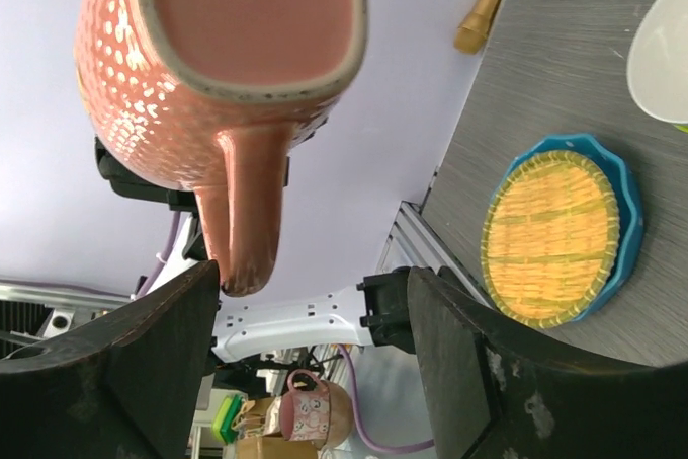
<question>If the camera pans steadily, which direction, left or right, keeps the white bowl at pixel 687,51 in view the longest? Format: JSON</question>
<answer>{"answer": "right"}</answer>
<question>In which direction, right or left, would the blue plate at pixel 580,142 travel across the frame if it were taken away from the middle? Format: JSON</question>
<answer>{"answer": "right"}</answer>
